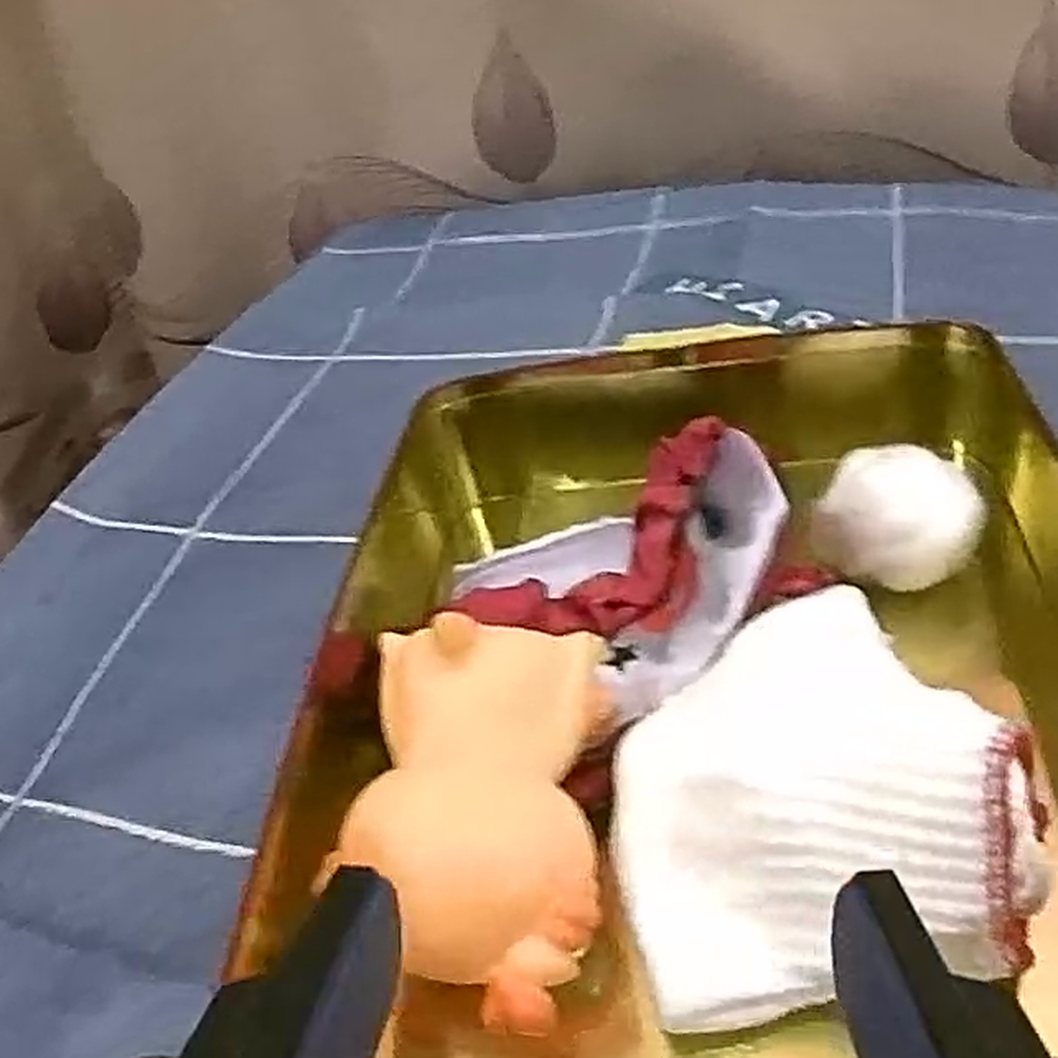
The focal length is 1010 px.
Q1. If the image is revealed gradually from the bottom up, which of the orange toy pig or the white pompom appears first?
A1. the orange toy pig

Q2. Would cropping away the right half of this picture keep the white pompom in view?
A2. no

Q3. If the robot collected items in top-down order as shown in the photo, which of the white pompom or the orange toy pig would be collected earlier?
A3. the white pompom

Q4. Which has fewer pixel columns between it and the image's right edge: the white pompom or the orange toy pig?
A4. the white pompom

